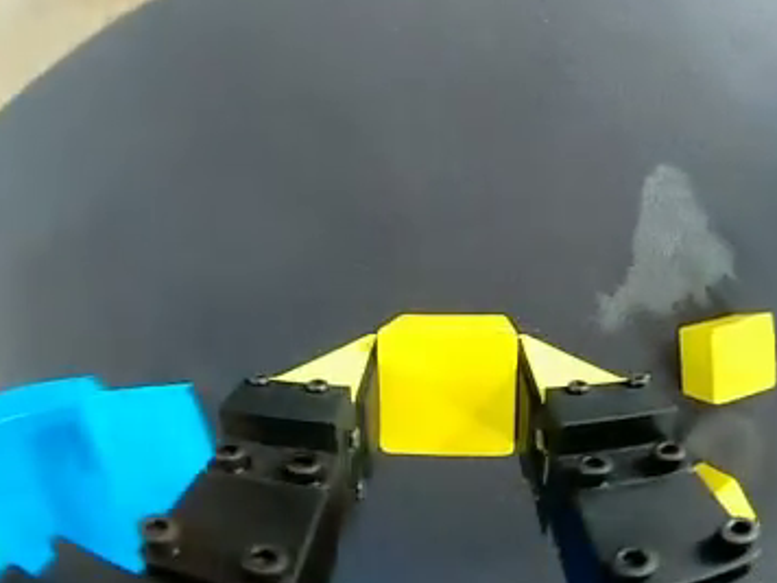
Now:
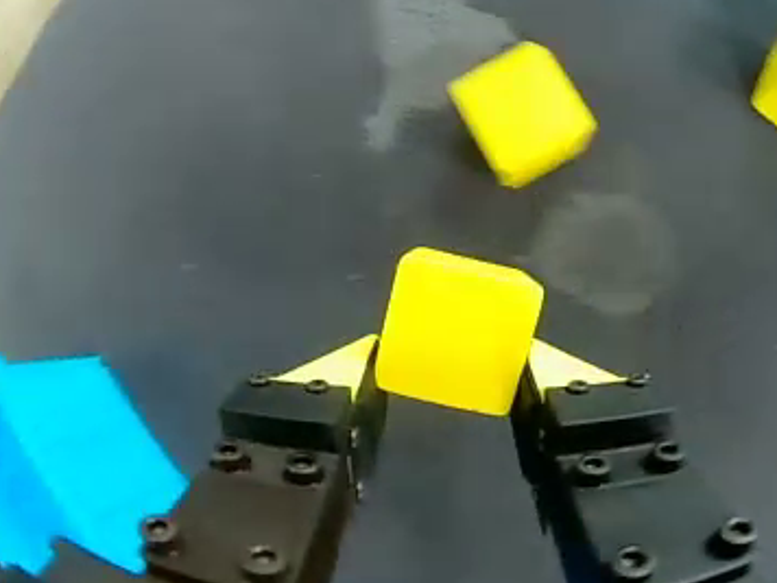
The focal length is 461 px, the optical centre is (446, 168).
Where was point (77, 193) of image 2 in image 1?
[221, 197]
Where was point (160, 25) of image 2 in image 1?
[396, 67]
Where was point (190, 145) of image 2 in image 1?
[407, 233]
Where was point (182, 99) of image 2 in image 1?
[409, 175]
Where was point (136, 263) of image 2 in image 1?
[288, 319]
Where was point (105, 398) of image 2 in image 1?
[193, 435]
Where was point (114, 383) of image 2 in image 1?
[201, 416]
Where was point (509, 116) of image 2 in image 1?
[735, 365]
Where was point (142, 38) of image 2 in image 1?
[368, 69]
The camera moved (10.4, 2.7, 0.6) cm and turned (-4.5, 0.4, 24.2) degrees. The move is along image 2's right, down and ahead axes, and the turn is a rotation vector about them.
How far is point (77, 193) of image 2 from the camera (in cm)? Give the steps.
Match in image 1: (221, 197)
Lens distortion: too large to triangulate
Estimated depth ≈ 18.6 cm
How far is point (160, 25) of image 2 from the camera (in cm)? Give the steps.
Match in image 1: (396, 67)
Lens distortion: too large to triangulate
Estimated depth ≈ 19.7 cm
